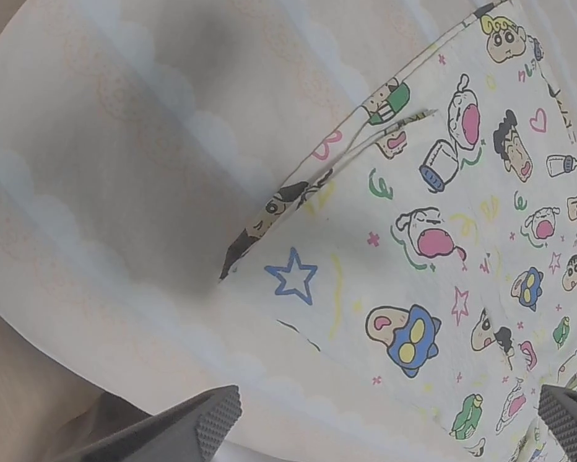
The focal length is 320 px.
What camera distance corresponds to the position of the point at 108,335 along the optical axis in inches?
5.90

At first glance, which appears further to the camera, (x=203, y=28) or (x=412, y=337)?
(x=412, y=337)

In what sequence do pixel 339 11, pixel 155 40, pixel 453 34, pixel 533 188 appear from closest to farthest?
1. pixel 155 40
2. pixel 339 11
3. pixel 453 34
4. pixel 533 188

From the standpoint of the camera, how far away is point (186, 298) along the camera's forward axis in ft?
0.52

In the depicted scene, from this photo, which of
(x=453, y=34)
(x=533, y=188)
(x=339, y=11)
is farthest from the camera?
(x=533, y=188)

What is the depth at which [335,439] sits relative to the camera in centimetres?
19.5

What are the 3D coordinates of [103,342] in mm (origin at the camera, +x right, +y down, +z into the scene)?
(-93, 52, 151)

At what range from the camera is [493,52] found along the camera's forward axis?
0.647 ft

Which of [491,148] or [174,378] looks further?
[491,148]

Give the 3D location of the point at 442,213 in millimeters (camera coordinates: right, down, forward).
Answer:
(96, -11, 186)

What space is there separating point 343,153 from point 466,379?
19.2cm

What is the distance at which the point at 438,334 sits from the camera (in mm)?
187

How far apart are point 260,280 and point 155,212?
0.06 meters

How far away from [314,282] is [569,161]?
299mm

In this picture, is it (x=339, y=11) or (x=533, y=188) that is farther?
(x=533, y=188)

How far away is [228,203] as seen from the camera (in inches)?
6.24

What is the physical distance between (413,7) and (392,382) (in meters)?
0.25

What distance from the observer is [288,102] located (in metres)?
0.16

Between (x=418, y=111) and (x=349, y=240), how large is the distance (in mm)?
97

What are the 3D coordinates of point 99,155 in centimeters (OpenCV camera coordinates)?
(-8.6, -3.2, 13.9)

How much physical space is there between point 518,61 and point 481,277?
0.19 metres

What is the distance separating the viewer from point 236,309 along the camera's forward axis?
16.4 cm

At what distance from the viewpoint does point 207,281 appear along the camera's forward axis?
15.9 centimetres
